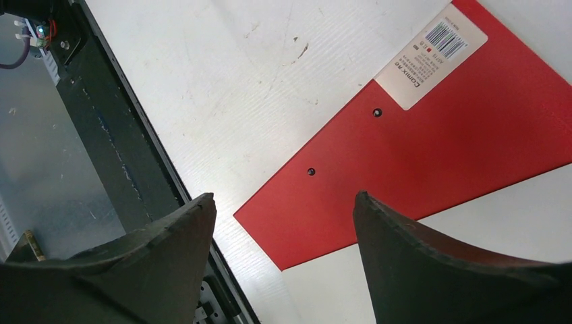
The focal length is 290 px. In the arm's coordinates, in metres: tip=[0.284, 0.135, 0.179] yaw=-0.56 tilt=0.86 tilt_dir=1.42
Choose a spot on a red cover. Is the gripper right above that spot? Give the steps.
Red cover: at (481, 136)
Spot straight below the gripper: (349, 167)
Offset right in the image ≈ 0.109 m
Offset up in the image ≈ 0.030 m
Image right, in the arm's axes = (cos(yaw), sin(yaw)) = (cos(-0.56), sin(-0.56)) = (0.847, -0.531)
Image up, in the arm's axes = (-sin(yaw), cos(yaw)) = (0.531, 0.847)
Move = offset right × image right + offset up × image up = 0.109 × (0.847, -0.531) + 0.030 × (0.531, 0.847) = (0.108, -0.032) m
New position = tip + move = (0.284, 0.135) + (0.108, -0.032) = (0.392, 0.103) m
Length of the move = √(0.108² + (-0.032)²) = 0.113 m
Lined up (within 0.02 m)? 0.113 ≥ 0.02, so no
